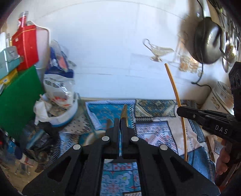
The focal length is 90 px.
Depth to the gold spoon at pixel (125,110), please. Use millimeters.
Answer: About 133 mm from the camera.
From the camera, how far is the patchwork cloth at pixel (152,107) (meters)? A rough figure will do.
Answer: I'd say 0.46 m.
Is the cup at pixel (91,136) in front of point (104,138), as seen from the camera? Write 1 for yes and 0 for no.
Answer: 0
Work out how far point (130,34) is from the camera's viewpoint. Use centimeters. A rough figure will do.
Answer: Depth: 27 cm.
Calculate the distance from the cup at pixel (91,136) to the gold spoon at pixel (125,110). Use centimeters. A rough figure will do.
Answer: Roughly 17 cm in a straight line.
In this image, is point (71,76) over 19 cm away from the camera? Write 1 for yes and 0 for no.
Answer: 1
